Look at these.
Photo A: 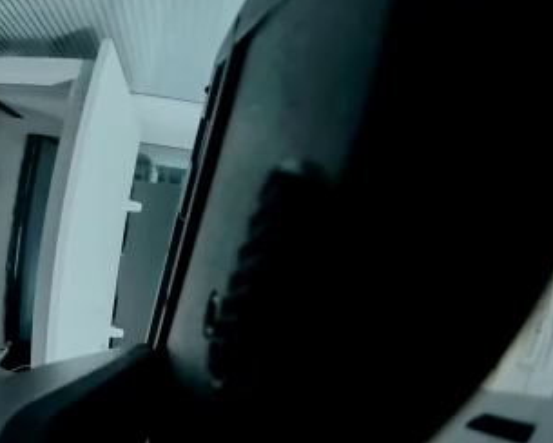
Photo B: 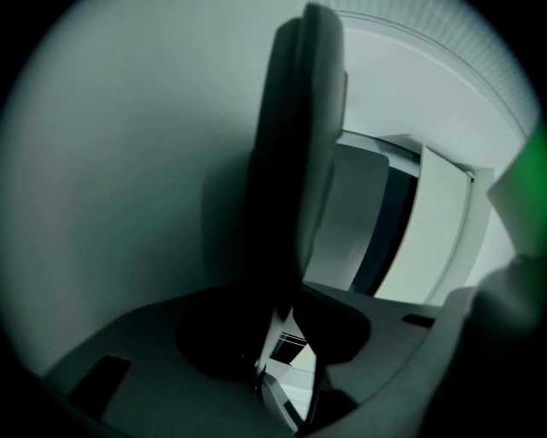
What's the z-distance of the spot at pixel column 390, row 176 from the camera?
77.5 cm.
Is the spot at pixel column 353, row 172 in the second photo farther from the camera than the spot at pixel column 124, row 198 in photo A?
No.
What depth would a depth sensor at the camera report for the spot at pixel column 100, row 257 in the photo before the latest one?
69.4 cm.
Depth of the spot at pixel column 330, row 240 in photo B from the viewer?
38.5 cm.
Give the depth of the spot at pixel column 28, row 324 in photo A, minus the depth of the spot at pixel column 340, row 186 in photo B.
70.0 cm.
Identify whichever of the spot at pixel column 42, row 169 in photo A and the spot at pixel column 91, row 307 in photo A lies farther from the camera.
The spot at pixel column 42, row 169 in photo A.
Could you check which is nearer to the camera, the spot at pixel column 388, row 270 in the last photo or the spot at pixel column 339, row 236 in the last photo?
The spot at pixel column 339, row 236 in the last photo.
